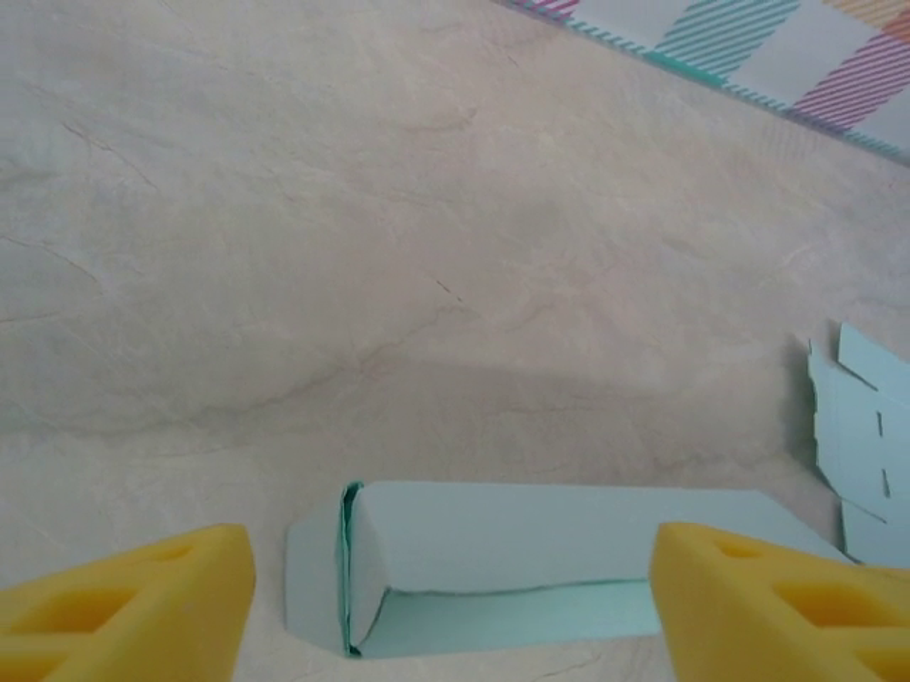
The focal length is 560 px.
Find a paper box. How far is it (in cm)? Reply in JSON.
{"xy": [405, 569], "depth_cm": 12.2}
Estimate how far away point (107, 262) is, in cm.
24.0
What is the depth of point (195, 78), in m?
0.293
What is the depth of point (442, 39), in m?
0.381
